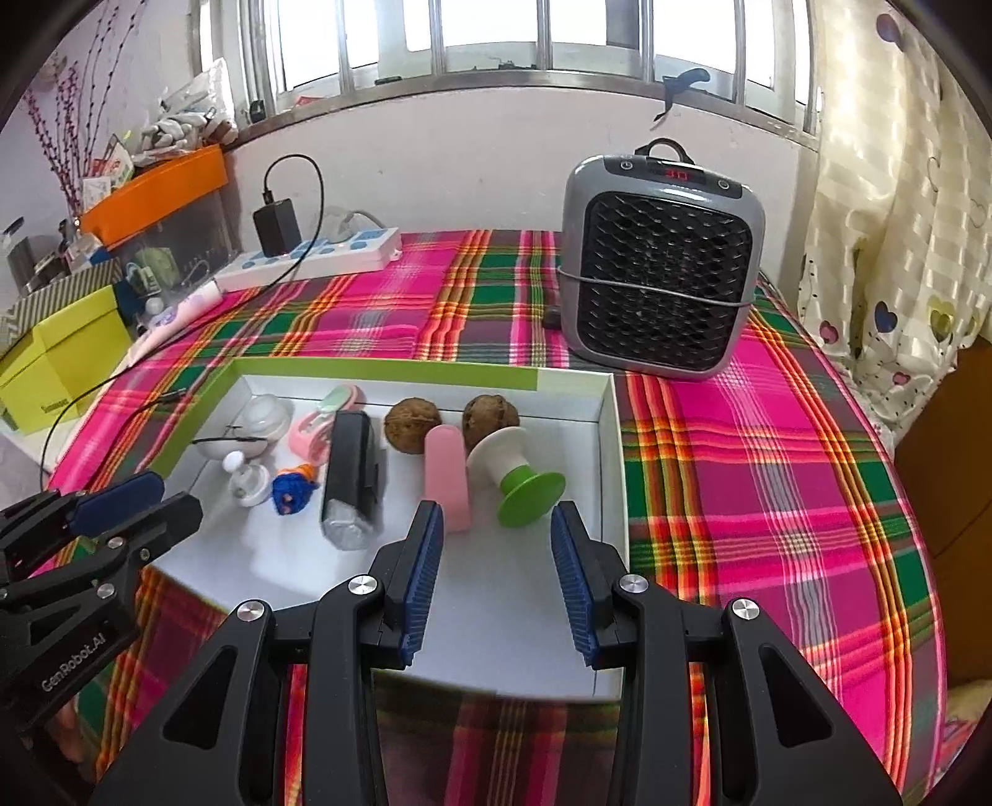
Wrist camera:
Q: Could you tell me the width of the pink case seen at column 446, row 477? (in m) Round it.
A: about 0.02 meters
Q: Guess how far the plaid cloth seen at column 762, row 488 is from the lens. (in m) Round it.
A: about 0.17 meters
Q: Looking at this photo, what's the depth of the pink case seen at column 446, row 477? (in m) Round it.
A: about 0.16 meters
